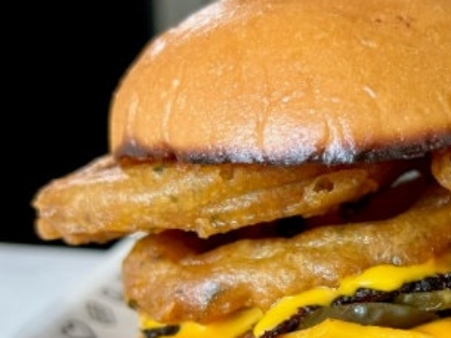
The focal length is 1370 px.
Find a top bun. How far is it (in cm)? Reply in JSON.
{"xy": [363, 74], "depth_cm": 26.6}
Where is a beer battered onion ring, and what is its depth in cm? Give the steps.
Location: (194, 197)
Edge pixels: (37, 208), (404, 167)
Size in pixels = sqrt((404 - 37)^2 + (208 - 167)^2) = 369 px
Physical size ≈ 7.7 cm
Depth = focal length * physical size / size in pixels = 1370 * 7.7 / 369 = 28.6 cm
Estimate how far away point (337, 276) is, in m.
0.282
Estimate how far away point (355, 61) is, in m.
0.267
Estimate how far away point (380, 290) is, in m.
0.281
